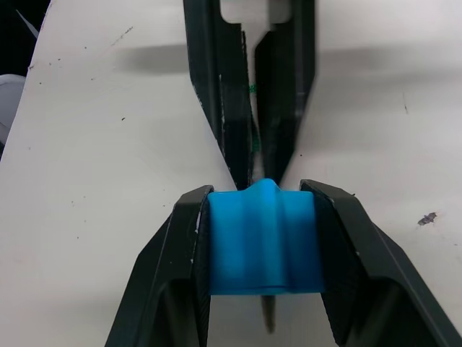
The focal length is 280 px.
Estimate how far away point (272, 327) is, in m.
0.081
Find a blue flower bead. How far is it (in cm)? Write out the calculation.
Pixel: (261, 242)
Endpoints: (265, 178), (266, 295)
Span in the image = √((266 − 265)² + (295 − 178)²) = 117 px
Actual span ≈ 3.0 cm
Distance = focal length × actual span ÷ span in the image = 280 × 3.0 ÷ 117 = 7.2 cm
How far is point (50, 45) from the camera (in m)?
0.137
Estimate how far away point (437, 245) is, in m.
0.093
